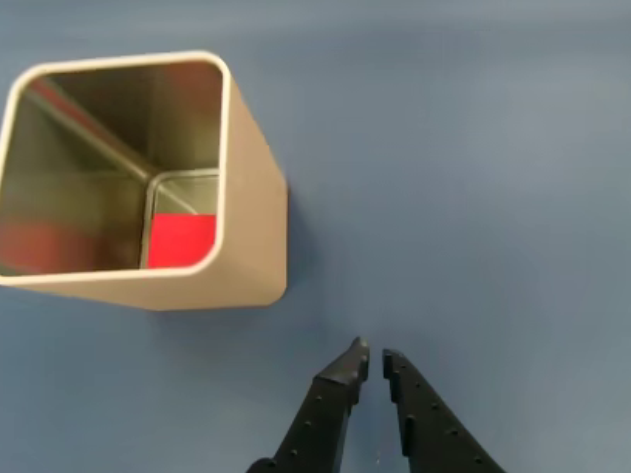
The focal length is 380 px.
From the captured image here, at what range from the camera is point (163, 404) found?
195 millimetres

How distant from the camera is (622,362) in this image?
0.163 metres

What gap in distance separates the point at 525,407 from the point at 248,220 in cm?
15.2

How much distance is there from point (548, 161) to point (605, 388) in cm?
12.0

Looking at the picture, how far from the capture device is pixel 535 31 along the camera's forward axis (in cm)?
22.6

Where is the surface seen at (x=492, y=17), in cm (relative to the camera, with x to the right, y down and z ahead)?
(10.8, -13.2, 23.3)

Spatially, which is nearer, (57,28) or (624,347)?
(624,347)

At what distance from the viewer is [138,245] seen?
0.214 m

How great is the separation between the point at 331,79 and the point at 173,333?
0.553 feet

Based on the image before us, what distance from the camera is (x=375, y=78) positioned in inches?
9.09

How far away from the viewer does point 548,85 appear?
214 millimetres

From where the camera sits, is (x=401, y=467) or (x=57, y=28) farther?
(x=57, y=28)

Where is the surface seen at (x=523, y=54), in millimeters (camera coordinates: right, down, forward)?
(124, -107, 223)

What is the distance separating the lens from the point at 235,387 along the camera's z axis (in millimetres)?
191

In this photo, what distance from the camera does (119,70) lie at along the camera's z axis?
153 millimetres

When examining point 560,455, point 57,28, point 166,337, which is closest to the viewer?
point 560,455

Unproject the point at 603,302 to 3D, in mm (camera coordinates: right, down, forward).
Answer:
(144, 33, 173)

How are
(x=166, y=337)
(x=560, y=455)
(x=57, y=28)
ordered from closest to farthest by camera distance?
(x=560, y=455) → (x=166, y=337) → (x=57, y=28)

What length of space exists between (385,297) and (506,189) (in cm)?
8.8

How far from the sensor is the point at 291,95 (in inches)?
9.24

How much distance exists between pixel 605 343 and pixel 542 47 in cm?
17.3

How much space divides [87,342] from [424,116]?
0.727 ft

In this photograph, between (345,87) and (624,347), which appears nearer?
(624,347)
